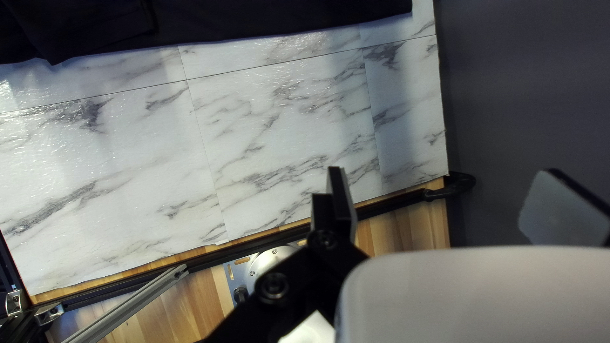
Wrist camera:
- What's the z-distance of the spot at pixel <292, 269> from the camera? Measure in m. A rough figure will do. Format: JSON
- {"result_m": 0.10}
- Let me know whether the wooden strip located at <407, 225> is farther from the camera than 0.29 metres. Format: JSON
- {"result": true}
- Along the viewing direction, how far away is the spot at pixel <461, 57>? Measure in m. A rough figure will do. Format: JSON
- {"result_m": 0.62}
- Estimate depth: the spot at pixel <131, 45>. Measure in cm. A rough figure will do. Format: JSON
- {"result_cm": 48}
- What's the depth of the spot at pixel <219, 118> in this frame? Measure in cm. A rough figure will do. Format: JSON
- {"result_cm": 54}
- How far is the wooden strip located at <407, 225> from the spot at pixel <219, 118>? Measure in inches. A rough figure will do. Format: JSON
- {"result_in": 17}
